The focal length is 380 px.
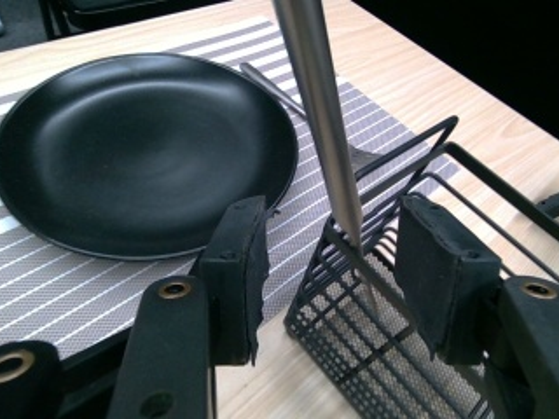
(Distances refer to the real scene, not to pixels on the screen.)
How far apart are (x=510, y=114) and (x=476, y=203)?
0.159 meters

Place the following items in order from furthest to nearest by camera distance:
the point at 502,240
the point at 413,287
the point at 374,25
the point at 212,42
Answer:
the point at 374,25 → the point at 212,42 → the point at 502,240 → the point at 413,287

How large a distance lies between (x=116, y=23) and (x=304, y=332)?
90.0 centimetres

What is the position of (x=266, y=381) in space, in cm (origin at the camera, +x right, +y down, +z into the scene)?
(-0.7, 10.0, 22.0)

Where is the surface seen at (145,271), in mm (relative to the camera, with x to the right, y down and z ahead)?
(-86, 40, 251)

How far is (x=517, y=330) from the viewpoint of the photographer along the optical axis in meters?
0.060

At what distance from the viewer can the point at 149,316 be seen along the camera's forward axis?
64mm

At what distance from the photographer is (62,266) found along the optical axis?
0.809 ft

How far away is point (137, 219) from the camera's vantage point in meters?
0.265

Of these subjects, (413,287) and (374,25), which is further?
(374,25)

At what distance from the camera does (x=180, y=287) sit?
0.234ft

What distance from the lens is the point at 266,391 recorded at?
21.7 centimetres

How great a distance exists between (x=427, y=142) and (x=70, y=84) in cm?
31.7

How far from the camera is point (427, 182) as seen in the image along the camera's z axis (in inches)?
13.14

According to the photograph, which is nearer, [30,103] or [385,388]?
[385,388]

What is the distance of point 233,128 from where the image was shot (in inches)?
12.81

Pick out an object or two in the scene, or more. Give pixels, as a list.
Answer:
- black wire caddy (386,348)
- metal utensil handle (320,112)

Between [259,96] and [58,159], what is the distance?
163mm
